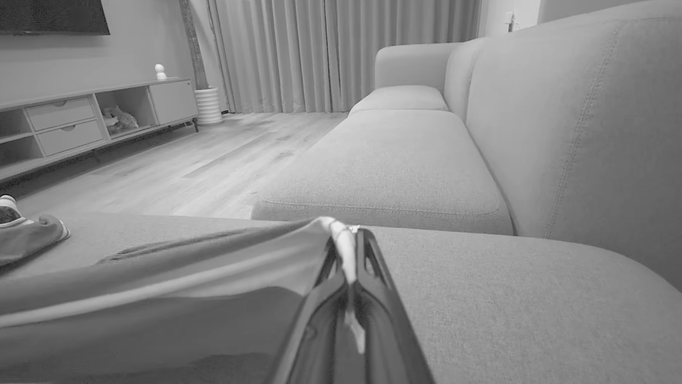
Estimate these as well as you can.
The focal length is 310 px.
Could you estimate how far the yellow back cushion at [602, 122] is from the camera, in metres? 0.43m
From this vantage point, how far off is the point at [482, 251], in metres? 0.40m
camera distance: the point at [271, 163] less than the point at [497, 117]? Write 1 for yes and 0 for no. 0
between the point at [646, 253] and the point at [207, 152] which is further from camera the point at [207, 152]
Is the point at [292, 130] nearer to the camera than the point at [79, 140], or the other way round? the point at [79, 140]
